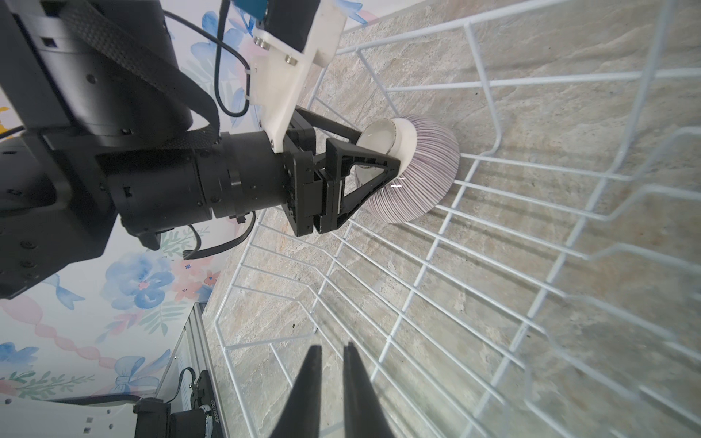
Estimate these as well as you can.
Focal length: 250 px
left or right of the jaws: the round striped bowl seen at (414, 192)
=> Right for the round striped bowl seen at (414, 192).
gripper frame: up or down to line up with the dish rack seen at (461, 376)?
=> Go down.
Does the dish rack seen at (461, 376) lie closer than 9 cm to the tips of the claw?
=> no
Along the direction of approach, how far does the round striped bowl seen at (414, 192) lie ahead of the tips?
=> About 14.5 cm, forward only.
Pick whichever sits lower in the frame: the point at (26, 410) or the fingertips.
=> The point at (26, 410) is lower in the frame.
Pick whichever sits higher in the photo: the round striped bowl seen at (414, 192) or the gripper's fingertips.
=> In the photo, the round striped bowl seen at (414, 192) appears higher than the gripper's fingertips.
